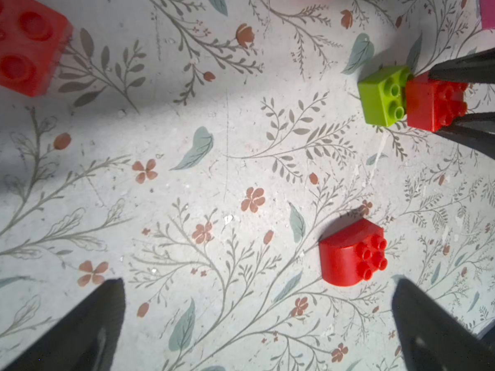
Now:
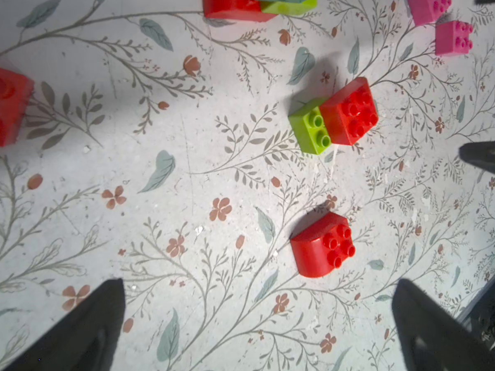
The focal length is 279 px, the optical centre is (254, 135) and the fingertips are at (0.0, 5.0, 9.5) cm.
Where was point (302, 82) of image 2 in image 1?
[357, 72]
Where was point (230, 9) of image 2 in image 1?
out of view
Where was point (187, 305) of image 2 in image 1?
[206, 296]
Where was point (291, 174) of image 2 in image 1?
[330, 172]
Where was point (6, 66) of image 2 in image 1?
[46, 3]
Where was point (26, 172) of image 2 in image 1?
[53, 130]
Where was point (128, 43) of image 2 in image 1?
out of view
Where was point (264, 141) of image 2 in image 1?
[308, 132]
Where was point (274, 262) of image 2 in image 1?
[300, 263]
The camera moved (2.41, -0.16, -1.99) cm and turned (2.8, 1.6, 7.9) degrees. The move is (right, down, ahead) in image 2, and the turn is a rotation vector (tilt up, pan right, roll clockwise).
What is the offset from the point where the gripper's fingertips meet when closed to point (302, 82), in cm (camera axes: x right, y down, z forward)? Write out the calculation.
In image 1: (357, 72)
Lens distortion: small
Without the rotation = (357, 72) rotated by (-2.8, -1.6, -7.9) degrees = (339, 74)
Parallax in x = 339 − 302 = 37 px
Pixels from centre = 339 − 254 = 85 px
Depth = (focal length × move right − pixels from centre × move ahead) ÷ parallax = (279 × 2.41 − 85 × (-1.99)) ÷ 37 = (672.39 − (-169.15)) ÷ 37 = 841.54 ÷ 37 = 22.7 cm
Right of the camera ≈ 3.9 cm
Down from the camera ≈ -4.1 cm
Offset = (right, down, depth) − fingertips = (3.9, -4.1, 22.7) − (0.0, 5.0, 9.5) = (3.9, -9.1, 13.2) cm
If I closed now, would that point be between the fingertips? no
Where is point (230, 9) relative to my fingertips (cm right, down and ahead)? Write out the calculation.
In image 1: out of view, so can't triangulate
Estimated depth ≈ 17.2 cm
Right of the camera ≈ -1.5 cm
Down from the camera ≈ -7.3 cm
Offset = (right, down, depth) − fingertips = (-1.5, -7.3, 17.2) − (0.0, 5.0, 9.5) = (-1.5, -12.3, 7.7) cm
If I closed now, would that point be between the fingertips? no
